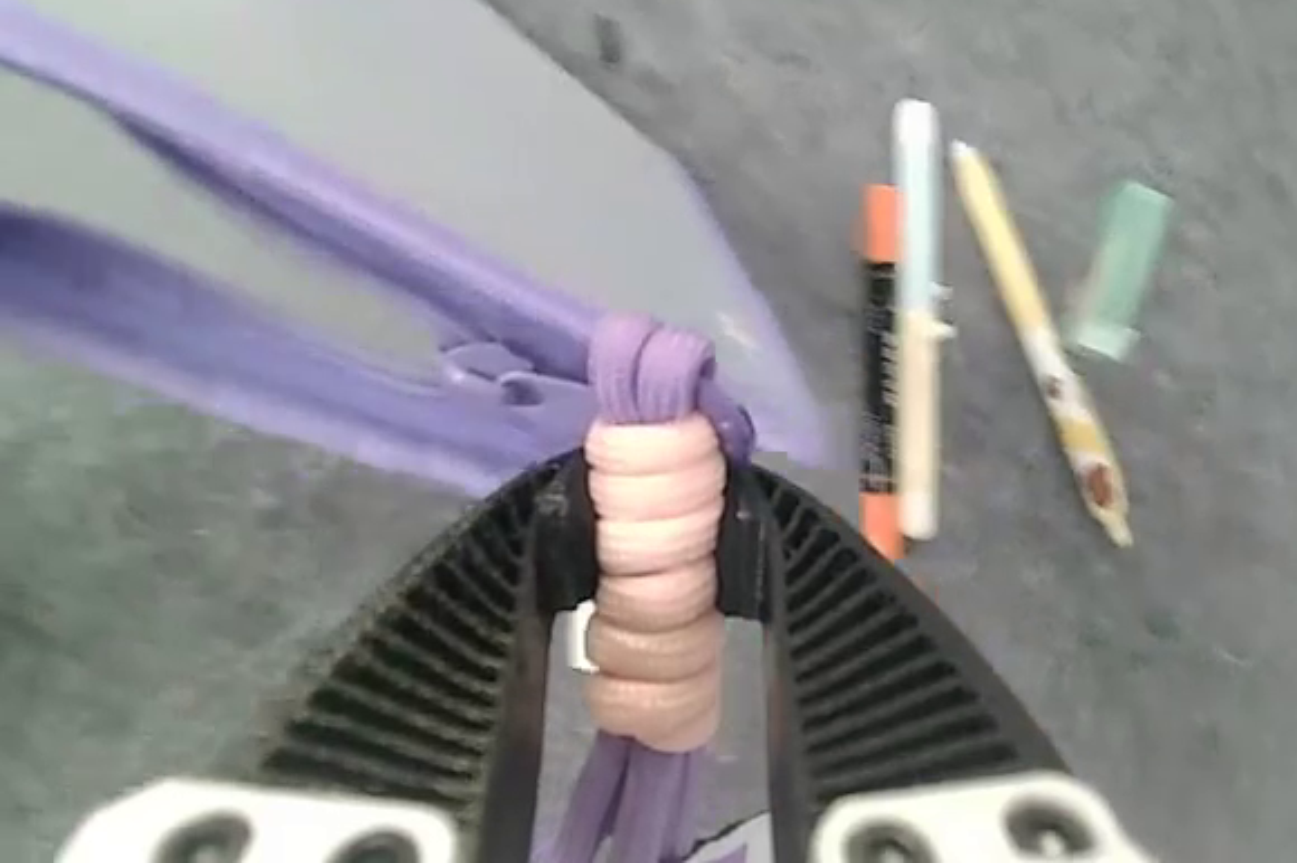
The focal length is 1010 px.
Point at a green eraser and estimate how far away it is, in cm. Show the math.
Pixel: (1101, 325)
Edge pixels: (1095, 261), (1148, 279)
Size in pixels = √((1148 − 1095)² + (279 − 261)²) = 56 px
Physical size ≈ 1.9 cm
Depth = focal length × physical size / size in pixels = 1010 × 1.9 / 56 = 34.3 cm
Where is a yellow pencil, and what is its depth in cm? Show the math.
Pixel: (1085, 443)
Edge pixels: (963, 143), (1126, 545)
Size in pixels = √((1126 − 963)² + (545 − 143)²) = 434 px
Physical size ≈ 14.4 cm
Depth = focal length × physical size / size in pixels = 1010 × 14.4 / 434 = 33.5 cm
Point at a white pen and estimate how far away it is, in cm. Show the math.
Pixel: (917, 119)
Edge pixels: (919, 101), (925, 537)
Size in pixels = √((925 − 919)² + (537 − 101)²) = 436 px
Physical size ≈ 14.2 cm
Depth = focal length × physical size / size in pixels = 1010 × 14.2 / 436 = 32.9 cm
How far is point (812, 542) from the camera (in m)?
0.117
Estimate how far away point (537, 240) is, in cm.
30.4
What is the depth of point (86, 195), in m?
0.283
